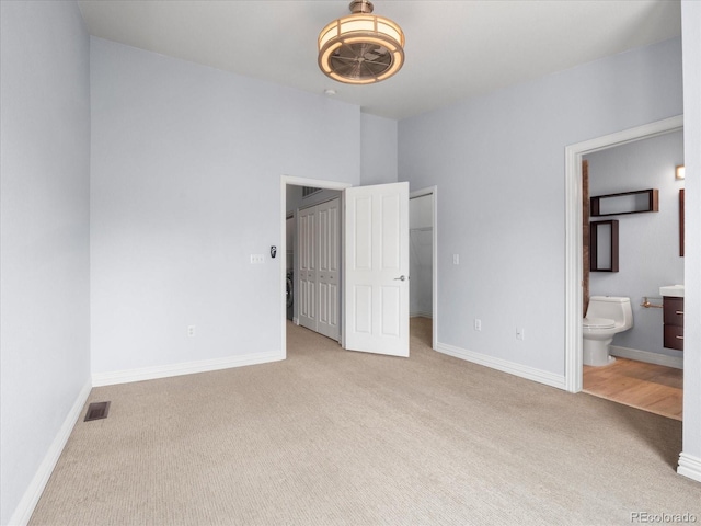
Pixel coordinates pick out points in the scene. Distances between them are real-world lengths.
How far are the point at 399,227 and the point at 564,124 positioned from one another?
1.83 meters

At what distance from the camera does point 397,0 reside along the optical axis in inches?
105

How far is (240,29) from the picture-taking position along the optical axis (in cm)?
307

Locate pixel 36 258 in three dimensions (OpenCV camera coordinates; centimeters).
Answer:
(-154, -2, 189)

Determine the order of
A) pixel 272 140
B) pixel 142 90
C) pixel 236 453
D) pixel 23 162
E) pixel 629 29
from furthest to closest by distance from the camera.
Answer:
pixel 272 140 → pixel 142 90 → pixel 629 29 → pixel 236 453 → pixel 23 162

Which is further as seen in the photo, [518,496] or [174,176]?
[174,176]

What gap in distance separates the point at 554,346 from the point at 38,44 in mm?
4217

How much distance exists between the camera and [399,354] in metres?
4.35

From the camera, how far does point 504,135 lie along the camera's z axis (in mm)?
3916

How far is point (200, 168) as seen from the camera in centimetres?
376

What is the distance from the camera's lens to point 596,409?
2914 mm

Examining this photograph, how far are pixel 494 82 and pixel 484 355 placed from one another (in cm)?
280

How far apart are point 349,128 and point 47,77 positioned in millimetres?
3067

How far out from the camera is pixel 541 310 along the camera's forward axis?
3600 mm

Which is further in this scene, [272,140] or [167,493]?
[272,140]

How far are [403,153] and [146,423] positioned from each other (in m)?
4.16

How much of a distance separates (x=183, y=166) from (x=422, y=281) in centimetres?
511

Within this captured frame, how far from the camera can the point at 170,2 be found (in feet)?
9.04

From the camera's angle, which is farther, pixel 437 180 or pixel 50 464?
pixel 437 180

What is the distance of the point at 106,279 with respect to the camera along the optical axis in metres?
3.35

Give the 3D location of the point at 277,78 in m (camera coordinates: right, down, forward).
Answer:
(-0.75, -1.91, 3.98)

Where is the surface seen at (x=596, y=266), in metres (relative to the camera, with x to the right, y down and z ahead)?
(2.97, 0.05, 4.66)

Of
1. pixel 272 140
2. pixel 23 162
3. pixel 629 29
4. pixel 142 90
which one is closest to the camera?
pixel 23 162
